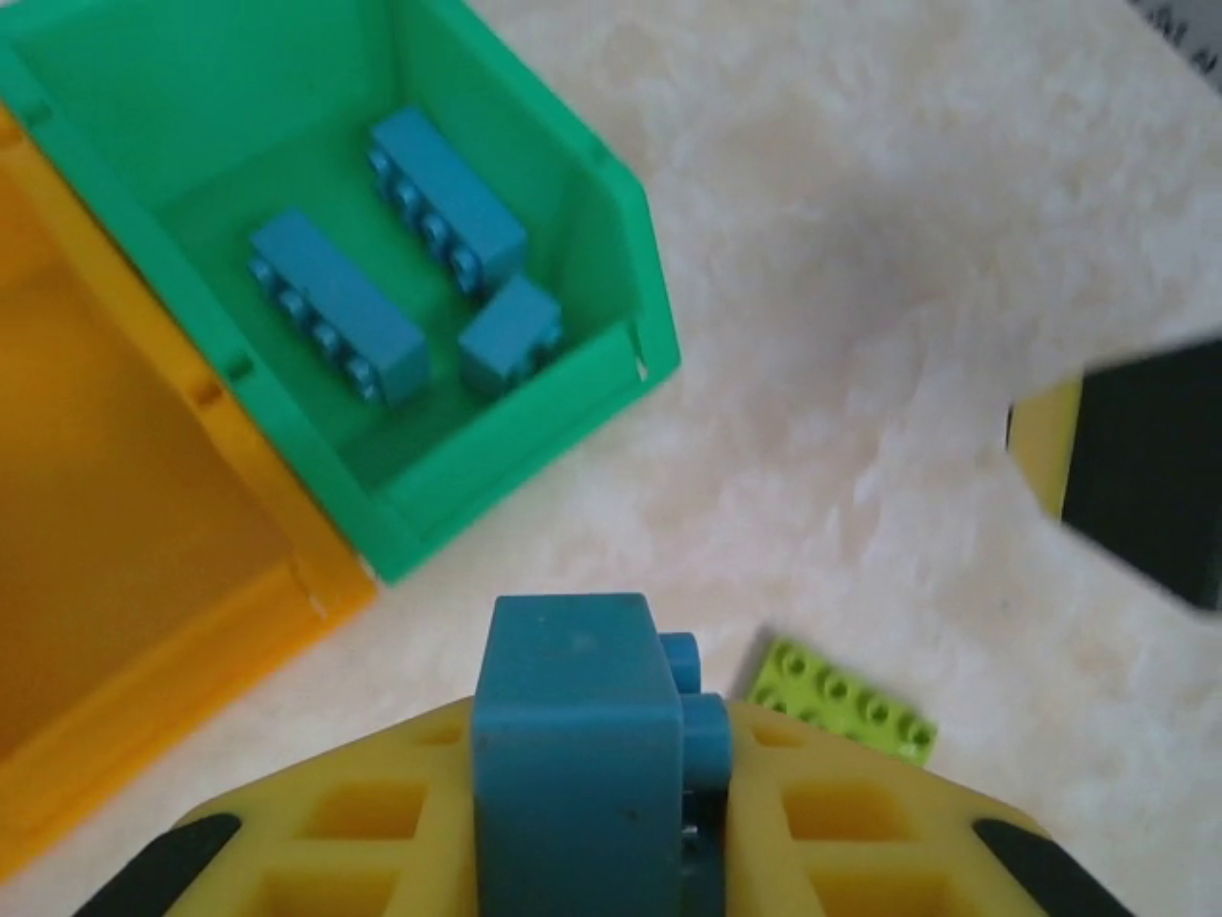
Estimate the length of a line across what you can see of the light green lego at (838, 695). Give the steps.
Real span ≈ 6.4 cm
Edges: (758, 665), (937, 733)
Span in the image = √((937 - 758)² + (733 - 665)²) = 191 px
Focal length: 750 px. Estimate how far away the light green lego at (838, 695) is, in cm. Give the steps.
Depth = focal length × real span / span in the image = 750 × 6.4 / 191 = 25.1 cm
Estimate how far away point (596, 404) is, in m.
0.24
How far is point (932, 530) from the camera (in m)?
0.28
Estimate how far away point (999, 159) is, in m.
0.34
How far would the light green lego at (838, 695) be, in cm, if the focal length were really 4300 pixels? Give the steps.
Depth = focal length × real span / span in the image = 4300 × 6.4 / 191 = 144.1 cm
